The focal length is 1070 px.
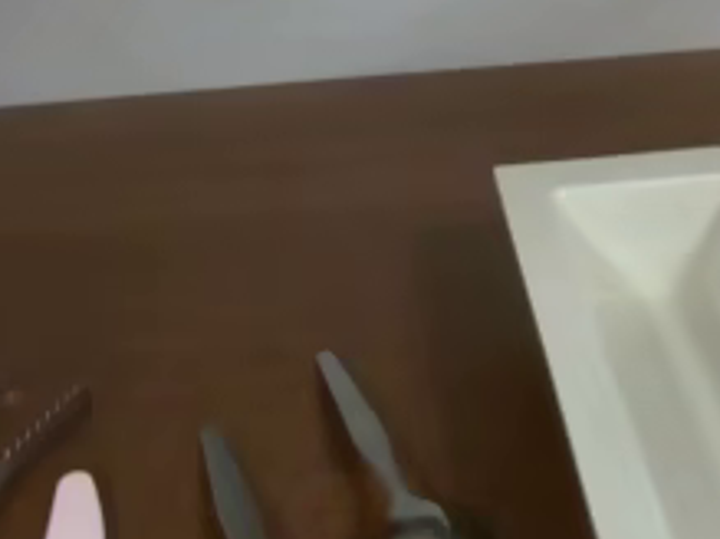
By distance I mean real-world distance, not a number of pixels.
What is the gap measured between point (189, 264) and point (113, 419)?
99 mm

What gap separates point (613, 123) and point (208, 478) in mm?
294

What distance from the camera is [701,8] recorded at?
0.594 metres

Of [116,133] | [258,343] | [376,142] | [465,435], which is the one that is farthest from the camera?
[116,133]

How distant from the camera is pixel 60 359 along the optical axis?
1.373 feet

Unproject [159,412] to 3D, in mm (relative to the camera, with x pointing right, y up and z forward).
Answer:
(-70, -50, 386)

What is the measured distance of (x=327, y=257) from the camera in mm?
461

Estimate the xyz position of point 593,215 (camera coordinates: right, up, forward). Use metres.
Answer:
(0.088, 0.021, 0.396)

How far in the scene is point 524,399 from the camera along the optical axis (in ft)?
1.223

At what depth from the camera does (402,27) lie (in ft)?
1.970

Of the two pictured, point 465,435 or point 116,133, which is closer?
point 465,435

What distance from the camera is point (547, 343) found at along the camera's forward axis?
32.0 cm

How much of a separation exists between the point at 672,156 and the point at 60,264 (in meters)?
0.265

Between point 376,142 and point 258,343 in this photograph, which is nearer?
point 258,343

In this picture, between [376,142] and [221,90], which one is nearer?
[376,142]

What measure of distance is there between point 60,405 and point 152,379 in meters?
0.034

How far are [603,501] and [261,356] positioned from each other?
0.174m

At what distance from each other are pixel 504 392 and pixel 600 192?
83mm

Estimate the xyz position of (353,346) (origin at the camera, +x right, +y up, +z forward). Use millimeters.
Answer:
(-2, -29, 406)

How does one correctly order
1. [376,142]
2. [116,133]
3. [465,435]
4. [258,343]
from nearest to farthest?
1. [465,435]
2. [258,343]
3. [376,142]
4. [116,133]

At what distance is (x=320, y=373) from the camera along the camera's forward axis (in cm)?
39.4

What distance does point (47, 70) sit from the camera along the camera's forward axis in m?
0.613

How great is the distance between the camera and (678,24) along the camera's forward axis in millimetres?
599
